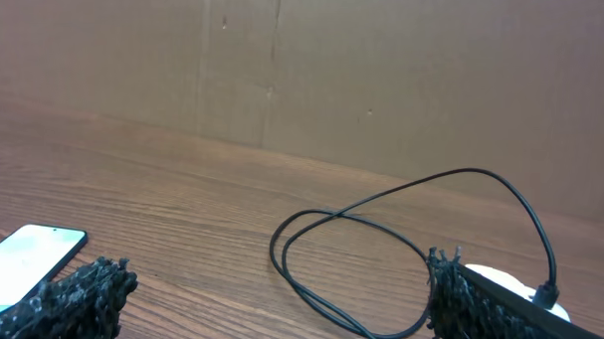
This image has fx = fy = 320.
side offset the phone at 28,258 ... Left: 25.4 centimeters
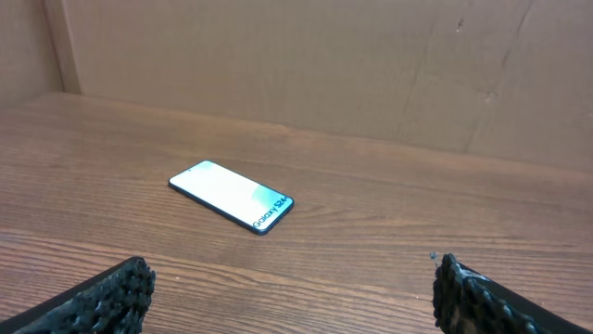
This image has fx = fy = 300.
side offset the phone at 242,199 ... Left: 7.0 centimeters
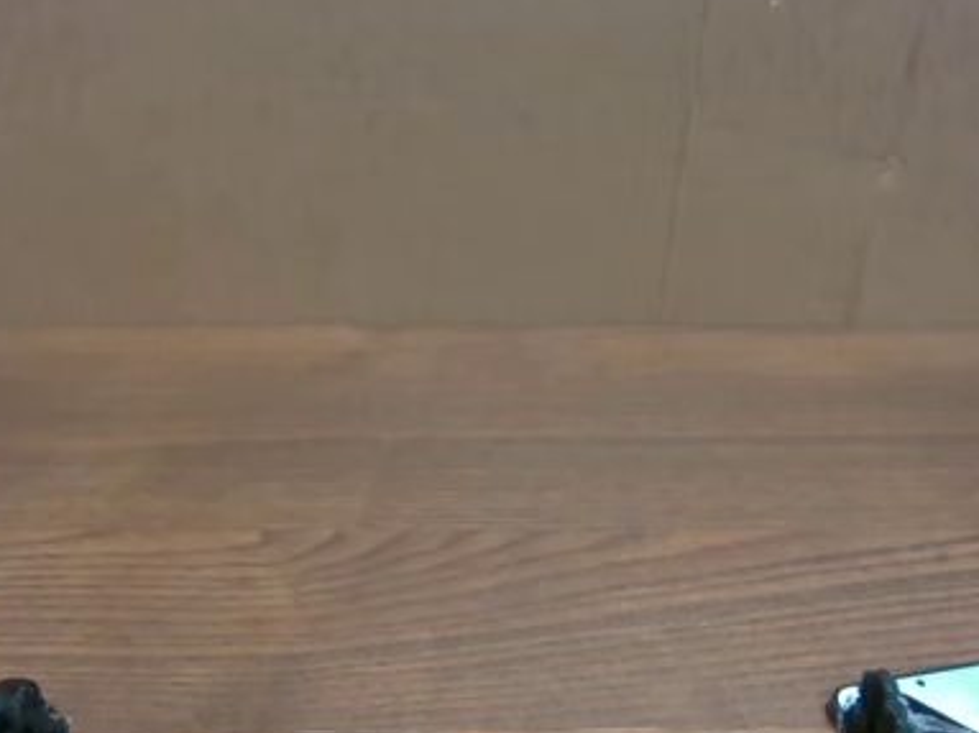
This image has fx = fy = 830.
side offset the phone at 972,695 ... Right: 19.3 centimeters
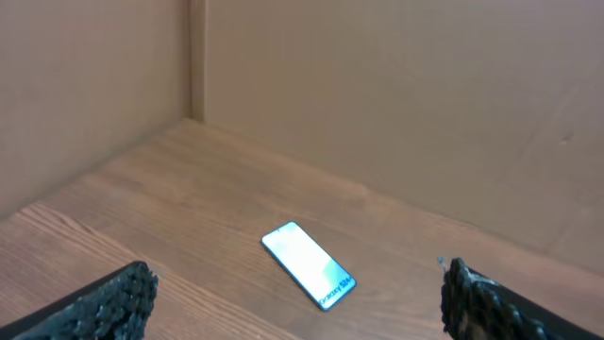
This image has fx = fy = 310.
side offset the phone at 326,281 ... Right: 3.6 centimeters
